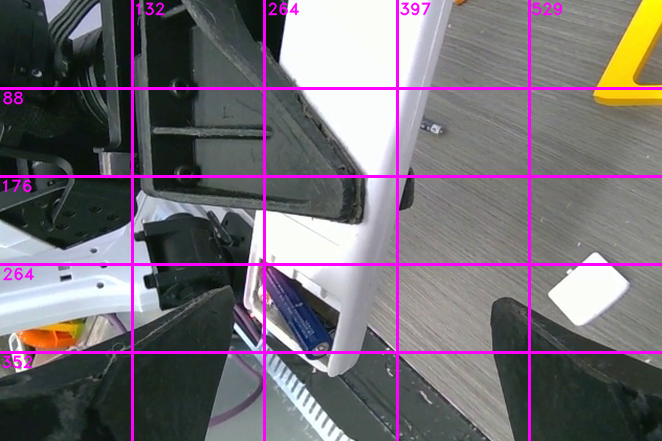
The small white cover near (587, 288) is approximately 4.9 centimeters in width.
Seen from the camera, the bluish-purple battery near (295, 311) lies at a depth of 16.1 centimeters.
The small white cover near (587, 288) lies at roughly 33.9 centimeters from the camera.
